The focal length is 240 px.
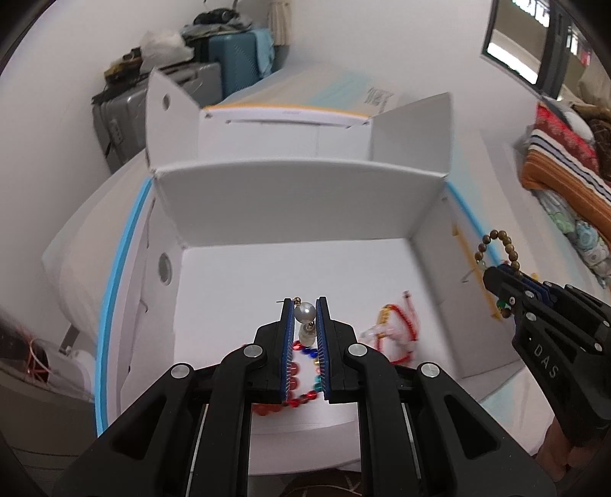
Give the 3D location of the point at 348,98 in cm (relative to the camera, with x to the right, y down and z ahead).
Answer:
(17.1, -58.2, 75.0)

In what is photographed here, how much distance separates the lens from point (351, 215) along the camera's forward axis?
0.28m

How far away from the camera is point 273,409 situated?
177 mm

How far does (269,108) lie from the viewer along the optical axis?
37.6cm

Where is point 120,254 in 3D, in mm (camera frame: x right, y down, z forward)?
(-132, 2, 131)

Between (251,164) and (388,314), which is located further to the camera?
(388,314)

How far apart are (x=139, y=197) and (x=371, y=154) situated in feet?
1.39

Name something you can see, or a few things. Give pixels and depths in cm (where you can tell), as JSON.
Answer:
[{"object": "pearl earring", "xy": [305, 312], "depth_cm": 11.9}, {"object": "red cord bracelet", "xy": [397, 328]}, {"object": "open white box", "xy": [298, 206], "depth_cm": 25.5}]

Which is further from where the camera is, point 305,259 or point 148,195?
point 305,259

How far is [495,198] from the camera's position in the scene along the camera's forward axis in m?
0.50

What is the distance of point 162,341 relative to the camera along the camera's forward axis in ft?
0.60

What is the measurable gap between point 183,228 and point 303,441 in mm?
264

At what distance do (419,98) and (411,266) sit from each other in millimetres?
1058

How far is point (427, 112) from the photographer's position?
0.26m

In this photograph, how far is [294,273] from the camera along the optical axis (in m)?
0.28

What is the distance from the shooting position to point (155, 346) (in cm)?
16.7

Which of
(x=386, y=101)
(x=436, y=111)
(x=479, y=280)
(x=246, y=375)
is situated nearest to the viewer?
(x=246, y=375)

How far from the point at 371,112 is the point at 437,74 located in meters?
0.55
